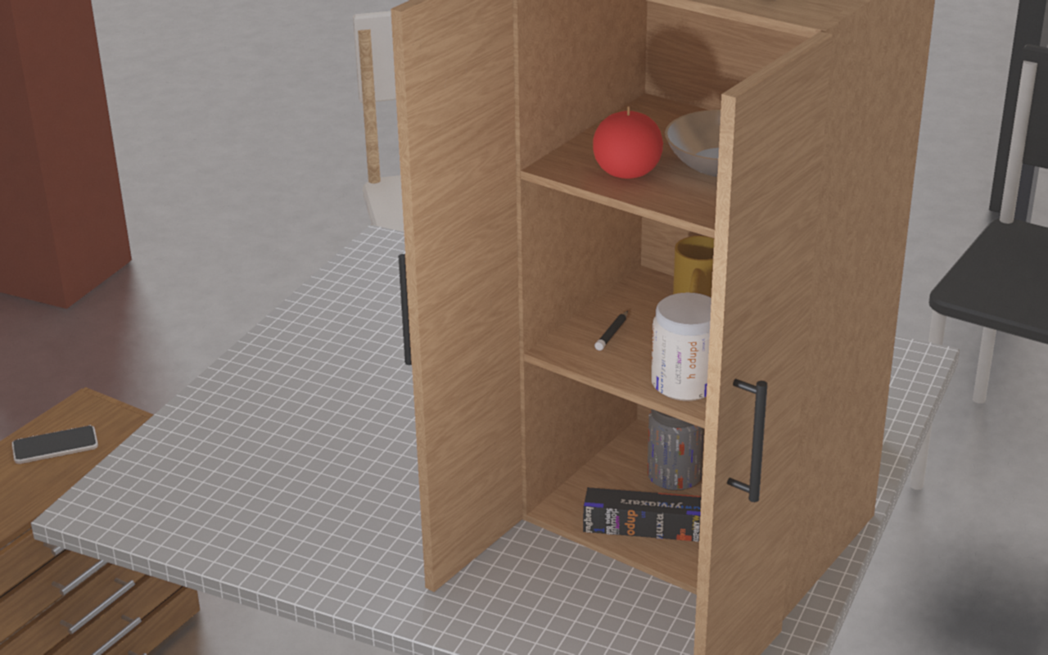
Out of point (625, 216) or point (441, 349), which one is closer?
point (441, 349)

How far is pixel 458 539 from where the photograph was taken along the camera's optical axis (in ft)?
6.699

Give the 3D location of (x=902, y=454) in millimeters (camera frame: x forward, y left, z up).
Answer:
(2267, -514, -173)

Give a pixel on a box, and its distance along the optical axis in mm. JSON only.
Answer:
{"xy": [642, 514], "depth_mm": 2089}

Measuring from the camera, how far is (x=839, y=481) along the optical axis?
2.005m

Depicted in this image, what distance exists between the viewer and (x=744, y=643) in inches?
73.99

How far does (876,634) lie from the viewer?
10.276 feet

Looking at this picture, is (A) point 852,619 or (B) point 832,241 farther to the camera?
(A) point 852,619

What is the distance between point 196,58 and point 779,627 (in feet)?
13.456

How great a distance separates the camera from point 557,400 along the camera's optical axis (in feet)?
6.977

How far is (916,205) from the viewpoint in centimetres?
461.3

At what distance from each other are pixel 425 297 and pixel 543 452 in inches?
15.19

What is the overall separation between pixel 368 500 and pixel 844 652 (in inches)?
49.42

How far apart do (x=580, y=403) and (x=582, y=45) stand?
496mm

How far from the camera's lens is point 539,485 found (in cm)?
215.4

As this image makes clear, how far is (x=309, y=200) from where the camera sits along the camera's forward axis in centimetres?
469.8

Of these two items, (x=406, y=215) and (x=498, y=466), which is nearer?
(x=406, y=215)

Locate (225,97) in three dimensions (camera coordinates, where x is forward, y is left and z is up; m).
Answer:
(5.325, 0.951, 0.734)
